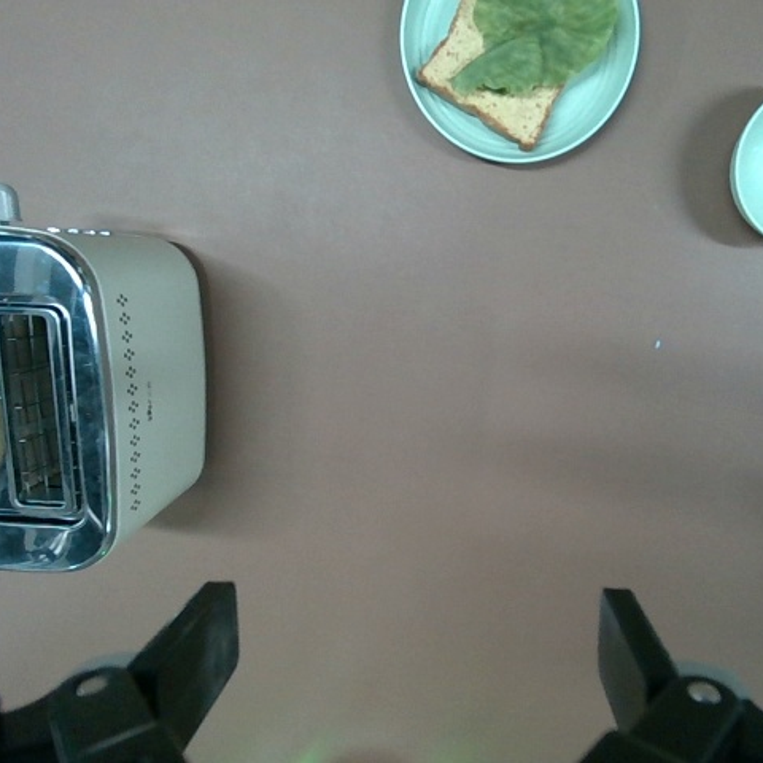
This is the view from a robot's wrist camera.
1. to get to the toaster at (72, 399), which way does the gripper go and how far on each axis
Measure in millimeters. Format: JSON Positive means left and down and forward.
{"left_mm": 262, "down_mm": -31, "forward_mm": 270}
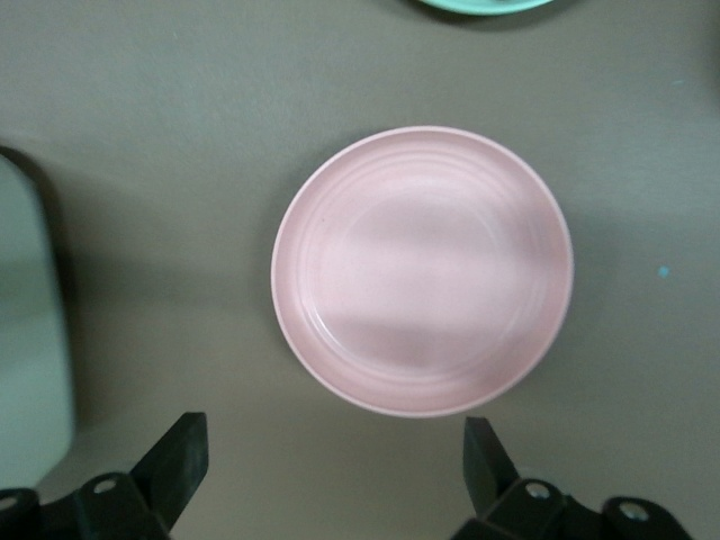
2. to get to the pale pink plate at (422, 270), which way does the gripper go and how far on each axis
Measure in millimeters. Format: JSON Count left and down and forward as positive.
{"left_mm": -52, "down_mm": -52, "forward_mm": 151}
